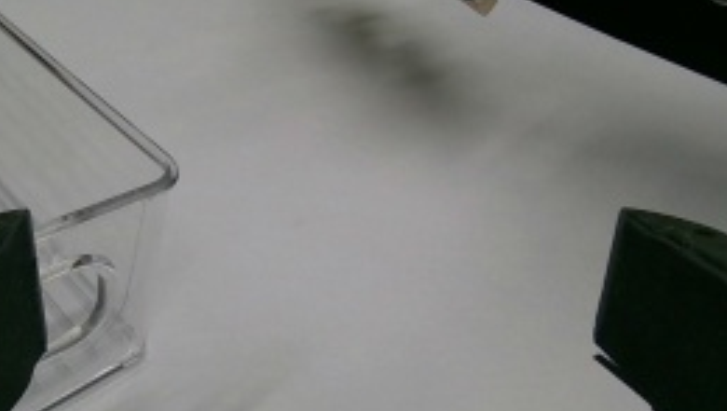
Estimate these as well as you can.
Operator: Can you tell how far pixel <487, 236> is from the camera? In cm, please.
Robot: It's roughly 30 cm from the lens.
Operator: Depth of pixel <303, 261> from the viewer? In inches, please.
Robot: 10 in from the camera.
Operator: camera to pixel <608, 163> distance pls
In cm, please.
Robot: Roughly 40 cm from the viewpoint.
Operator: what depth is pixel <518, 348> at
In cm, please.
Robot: Roughly 25 cm from the viewpoint.
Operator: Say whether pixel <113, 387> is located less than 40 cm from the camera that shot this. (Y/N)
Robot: Y
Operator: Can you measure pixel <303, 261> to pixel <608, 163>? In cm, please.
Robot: Just about 24 cm.
